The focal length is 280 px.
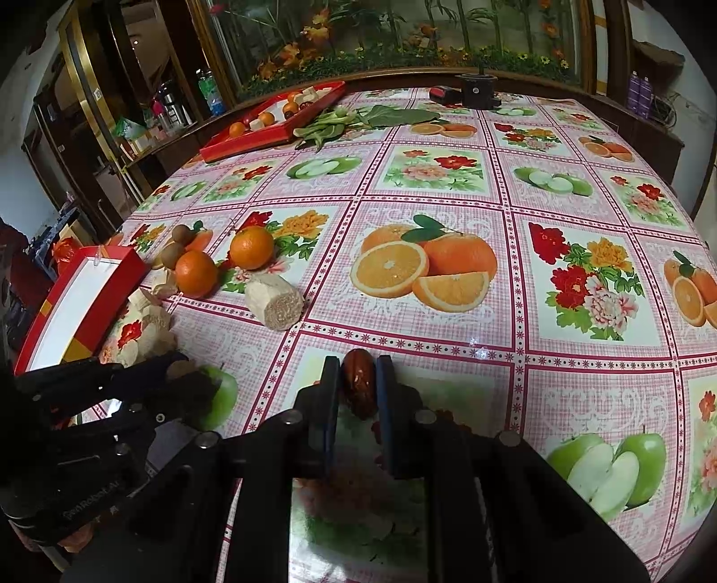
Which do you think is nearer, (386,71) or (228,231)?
(228,231)

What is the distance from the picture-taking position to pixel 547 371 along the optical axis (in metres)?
0.108

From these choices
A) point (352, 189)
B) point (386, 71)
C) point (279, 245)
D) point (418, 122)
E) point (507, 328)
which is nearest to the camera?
point (507, 328)

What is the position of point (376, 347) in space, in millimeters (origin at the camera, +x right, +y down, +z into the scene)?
(11, 26, 138)

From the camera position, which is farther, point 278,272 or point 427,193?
point 427,193

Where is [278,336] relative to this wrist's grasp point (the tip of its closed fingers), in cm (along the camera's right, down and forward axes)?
(-4.5, -1.3, 2.5)

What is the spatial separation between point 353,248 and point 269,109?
0.584 meters

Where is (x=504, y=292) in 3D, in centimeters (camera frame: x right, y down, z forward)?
(8.4, -0.2, 14.1)

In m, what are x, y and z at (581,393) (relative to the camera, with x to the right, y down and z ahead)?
(0.111, 0.048, 0.095)

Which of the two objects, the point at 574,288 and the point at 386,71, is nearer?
the point at 574,288

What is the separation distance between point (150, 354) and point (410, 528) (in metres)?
0.183

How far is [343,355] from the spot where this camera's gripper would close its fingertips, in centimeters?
1.3

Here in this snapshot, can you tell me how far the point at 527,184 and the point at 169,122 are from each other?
199.2 centimetres

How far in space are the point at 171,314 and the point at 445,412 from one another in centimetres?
20.6

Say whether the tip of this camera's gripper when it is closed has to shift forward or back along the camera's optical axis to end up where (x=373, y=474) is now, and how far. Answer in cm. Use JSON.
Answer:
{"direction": "back", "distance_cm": 3.0}

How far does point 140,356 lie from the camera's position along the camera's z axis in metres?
0.153

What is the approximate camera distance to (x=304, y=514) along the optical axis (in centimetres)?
9.1

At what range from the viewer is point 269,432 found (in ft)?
0.230

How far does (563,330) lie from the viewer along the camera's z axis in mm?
117

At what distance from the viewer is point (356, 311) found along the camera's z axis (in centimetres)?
15.4

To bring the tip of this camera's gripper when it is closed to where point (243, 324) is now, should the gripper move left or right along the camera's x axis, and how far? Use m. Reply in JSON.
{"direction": "left", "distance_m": 0.072}

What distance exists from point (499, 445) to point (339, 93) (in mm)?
619

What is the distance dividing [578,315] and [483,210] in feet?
0.344

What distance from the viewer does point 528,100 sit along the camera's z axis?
1.183 ft

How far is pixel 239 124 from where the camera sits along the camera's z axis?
44.1 cm

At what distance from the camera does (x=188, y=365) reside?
14.3cm

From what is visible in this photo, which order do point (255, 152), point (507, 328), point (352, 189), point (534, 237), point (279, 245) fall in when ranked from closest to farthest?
point (507, 328)
point (534, 237)
point (279, 245)
point (352, 189)
point (255, 152)
